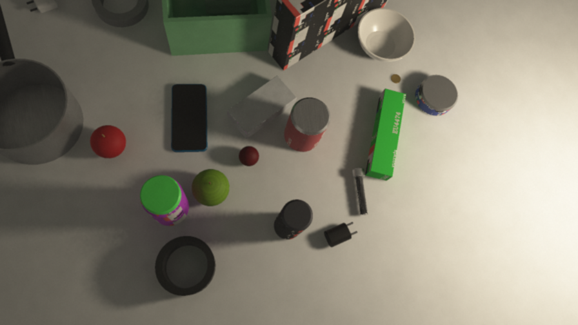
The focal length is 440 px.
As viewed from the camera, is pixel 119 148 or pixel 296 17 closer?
pixel 296 17

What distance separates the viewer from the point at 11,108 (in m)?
0.830

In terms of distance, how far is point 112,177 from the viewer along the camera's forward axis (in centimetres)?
82.3

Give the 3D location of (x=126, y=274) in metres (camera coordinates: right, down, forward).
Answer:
(-0.290, 0.200, 0.779)

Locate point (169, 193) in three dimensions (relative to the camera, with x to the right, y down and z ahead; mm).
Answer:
(-191, 49, 701)

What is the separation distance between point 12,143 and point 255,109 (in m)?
0.456

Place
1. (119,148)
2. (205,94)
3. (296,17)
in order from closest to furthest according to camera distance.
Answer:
1. (296,17)
2. (119,148)
3. (205,94)

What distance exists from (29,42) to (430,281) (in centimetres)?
92.4

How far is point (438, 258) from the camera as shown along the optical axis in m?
0.860

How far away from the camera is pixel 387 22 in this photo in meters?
0.975

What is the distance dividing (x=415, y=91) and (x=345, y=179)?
0.258m

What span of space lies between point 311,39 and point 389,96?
200mm

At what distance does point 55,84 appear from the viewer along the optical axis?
83.9 centimetres

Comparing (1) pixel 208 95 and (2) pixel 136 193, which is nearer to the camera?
(2) pixel 136 193

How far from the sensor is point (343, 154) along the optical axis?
0.896 m

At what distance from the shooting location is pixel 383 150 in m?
0.869

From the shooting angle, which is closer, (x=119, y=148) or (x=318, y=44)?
(x=119, y=148)

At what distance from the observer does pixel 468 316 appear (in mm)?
836

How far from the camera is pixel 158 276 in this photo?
2.426 feet

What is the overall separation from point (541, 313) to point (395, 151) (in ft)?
1.400

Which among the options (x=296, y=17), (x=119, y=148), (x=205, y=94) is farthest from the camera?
(x=205, y=94)

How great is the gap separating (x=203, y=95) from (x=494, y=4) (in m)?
0.733

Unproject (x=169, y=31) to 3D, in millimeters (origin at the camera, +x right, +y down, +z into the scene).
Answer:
(-225, -248, 823)
